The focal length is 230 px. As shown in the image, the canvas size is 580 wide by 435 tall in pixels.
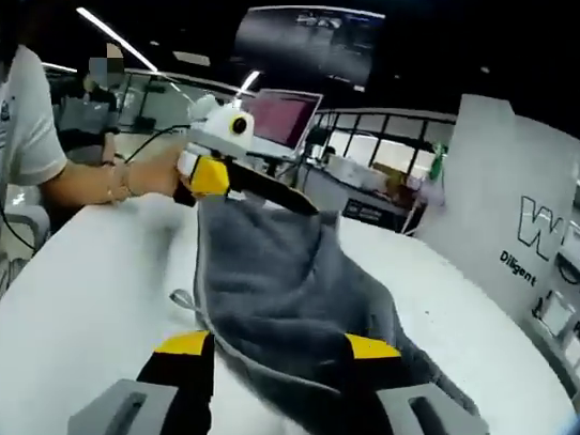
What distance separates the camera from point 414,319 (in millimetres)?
306

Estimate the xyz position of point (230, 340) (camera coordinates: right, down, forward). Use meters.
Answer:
(-0.049, 0.103, 0.165)

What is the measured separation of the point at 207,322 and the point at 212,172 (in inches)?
5.05

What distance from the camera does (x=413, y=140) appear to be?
11.185 feet

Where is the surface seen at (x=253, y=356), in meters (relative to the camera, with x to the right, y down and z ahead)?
(-0.029, 0.113, 0.157)

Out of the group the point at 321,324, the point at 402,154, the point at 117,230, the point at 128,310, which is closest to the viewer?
the point at 128,310

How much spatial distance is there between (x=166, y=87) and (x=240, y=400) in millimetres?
6349

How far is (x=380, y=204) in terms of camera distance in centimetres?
227.8

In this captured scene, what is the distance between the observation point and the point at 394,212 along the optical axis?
2380 mm

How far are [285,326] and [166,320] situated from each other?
0.110 metres

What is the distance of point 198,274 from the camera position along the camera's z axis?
0.233 metres

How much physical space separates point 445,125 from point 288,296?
3916mm

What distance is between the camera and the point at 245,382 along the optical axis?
136mm

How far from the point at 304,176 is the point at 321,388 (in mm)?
2844

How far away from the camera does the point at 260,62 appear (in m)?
0.733

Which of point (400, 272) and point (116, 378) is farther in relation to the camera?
point (400, 272)

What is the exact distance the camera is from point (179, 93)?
4.664m

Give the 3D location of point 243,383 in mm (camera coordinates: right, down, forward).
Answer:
(-34, 125, 135)

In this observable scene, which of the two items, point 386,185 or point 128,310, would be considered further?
point 386,185

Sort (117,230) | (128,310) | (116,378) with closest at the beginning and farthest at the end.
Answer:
(116,378)
(128,310)
(117,230)

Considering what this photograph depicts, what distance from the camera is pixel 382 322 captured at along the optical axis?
206 mm

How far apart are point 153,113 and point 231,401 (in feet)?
20.766

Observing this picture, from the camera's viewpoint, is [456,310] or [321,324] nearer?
[321,324]
